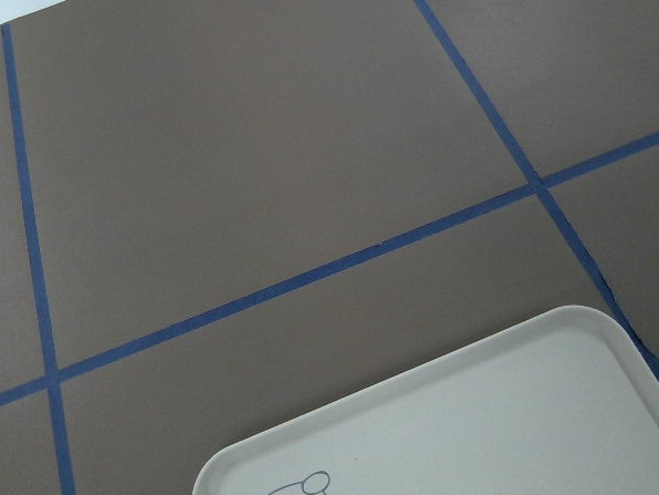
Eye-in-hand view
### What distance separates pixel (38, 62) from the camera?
20.4 in

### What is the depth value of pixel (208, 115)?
18.4 in

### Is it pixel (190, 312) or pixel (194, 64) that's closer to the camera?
Pixel (190, 312)

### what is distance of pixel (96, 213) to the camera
17.3 in

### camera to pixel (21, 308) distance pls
16.3 in

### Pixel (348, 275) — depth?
15.5 in

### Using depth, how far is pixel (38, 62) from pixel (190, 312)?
12.9 in

